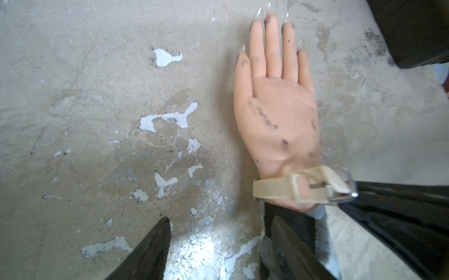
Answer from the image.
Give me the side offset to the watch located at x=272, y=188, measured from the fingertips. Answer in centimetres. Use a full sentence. Measured left/right from the fingertips, the watch located at x=272, y=188 sits 3.8 centimetres right.
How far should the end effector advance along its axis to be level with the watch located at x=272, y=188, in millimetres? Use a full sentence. Depth-wise, along the approach, the watch located at x=272, y=188 lies in front of the fingers by 30 millimetres.
